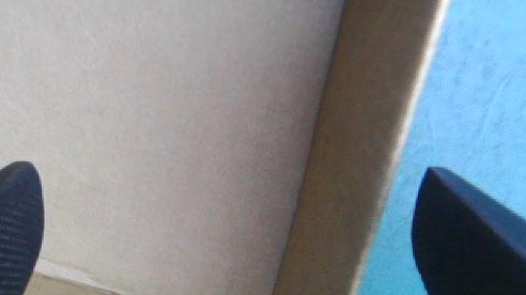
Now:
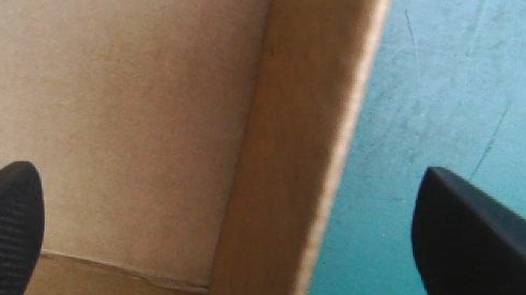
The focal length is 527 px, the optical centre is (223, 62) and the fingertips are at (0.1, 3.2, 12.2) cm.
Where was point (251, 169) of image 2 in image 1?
[307, 230]
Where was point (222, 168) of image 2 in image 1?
[278, 232]
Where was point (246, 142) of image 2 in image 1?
[300, 210]
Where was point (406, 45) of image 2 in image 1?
[427, 141]
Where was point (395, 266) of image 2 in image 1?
out of view
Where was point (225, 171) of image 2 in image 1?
[280, 235]
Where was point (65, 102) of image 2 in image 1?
[158, 170]
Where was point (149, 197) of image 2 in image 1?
[217, 254]
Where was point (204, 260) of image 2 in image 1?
out of view
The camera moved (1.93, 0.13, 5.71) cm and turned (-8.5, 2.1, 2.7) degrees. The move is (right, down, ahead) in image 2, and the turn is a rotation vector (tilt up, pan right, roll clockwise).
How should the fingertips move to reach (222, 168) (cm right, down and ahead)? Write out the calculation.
In image 1: (278, 232)
Lens distortion: small
With the camera's turn undone = (278, 232) rotated by (8.5, -2.1, -2.7) degrees = (263, 146)
Shift in x = 263 − 222 = 41 px
Pixels from centre = 263 − 223 = 40 px
Depth = (focal length × move right − pixels from centre × move ahead) / shift = (527 × 1.93 − 40 × 5.71) / 41 = (1017.11 − 228.4) / 41 = 788.71 / 41 = 19.2 cm
Right of the camera = (x − centre x) × depth / focal length = (222 − 223) × 19.2 / 527 = 0.0 cm
Down from the camera = (y − centre y) × depth / focal length = (168 − 62) × 19.2 / 527 = 3.9 cm
Offset = (right, down, depth) − fingertips = (0.0, 3.9, 19.2) − (0.1, 3.2, 12.2) = (-0.1, 0.7, 7.0) cm
Between the fingers? no
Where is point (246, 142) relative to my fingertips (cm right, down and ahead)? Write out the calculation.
In image 1: (300, 210)
Lens distortion: small
With the camera's turn undone = (300, 210) rotated by (8.5, -2.1, -2.7) degrees = (283, 125)
Shift in x = 283 − 246 = 37 px
Pixels from centre = 283 − 223 = 60 px
Depth = (focal length × move right − pixels from centre × move ahead) / shift = (527 × 1.93 − 60 × 5.71) / 37 = (1017.11 − 342.6) / 37 = 674.51 / 37 = 18.2 cm
Right of the camera = (x − centre x) × depth / focal length = (246 − 223) × 18.2 / 527 = 0.8 cm
Down from the camera = (y − centre y) × depth / focal length = (142 − 62) × 18.2 / 527 = 2.8 cm
Offset = (right, down, depth) − fingertips = (0.8, 2.8, 18.2) − (0.1, 3.2, 12.2) = (0.7, -0.4, 6.0) cm
Between the fingers? no
